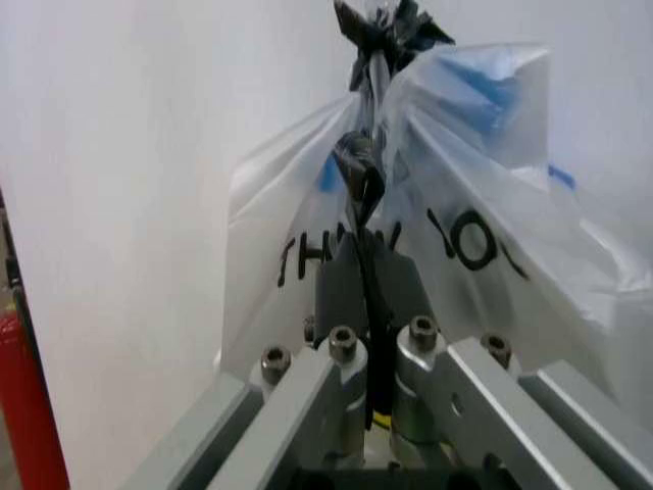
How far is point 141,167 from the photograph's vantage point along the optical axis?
1.550ft

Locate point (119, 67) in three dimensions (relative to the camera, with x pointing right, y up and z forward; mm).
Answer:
(-286, 191, 459)

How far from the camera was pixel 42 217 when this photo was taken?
60.7 centimetres

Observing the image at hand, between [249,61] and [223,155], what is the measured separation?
0.09 metres

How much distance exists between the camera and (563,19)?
251 millimetres

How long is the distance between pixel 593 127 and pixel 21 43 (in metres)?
0.79

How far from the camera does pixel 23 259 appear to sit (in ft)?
2.17

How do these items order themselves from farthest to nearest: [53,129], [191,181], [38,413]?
[38,413]
[53,129]
[191,181]

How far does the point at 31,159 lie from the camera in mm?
591

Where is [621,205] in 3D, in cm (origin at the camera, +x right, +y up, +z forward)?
(22.8, 2.5, 25.2)

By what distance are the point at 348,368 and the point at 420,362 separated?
0.02m

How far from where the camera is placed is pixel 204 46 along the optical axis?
39.4 cm

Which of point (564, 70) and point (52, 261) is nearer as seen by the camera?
point (564, 70)

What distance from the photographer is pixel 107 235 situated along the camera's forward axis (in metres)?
0.53

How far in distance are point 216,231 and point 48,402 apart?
624 mm

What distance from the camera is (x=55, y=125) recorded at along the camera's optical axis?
54.3cm

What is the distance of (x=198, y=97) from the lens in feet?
1.34

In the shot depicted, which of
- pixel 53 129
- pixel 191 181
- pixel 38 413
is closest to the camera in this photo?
pixel 191 181

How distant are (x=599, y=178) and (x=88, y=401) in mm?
820

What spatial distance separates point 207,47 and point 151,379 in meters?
0.40

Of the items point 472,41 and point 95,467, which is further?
point 95,467

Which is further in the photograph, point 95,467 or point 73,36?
point 95,467

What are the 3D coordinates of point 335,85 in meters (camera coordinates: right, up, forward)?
(0.011, 0.124, 0.333)
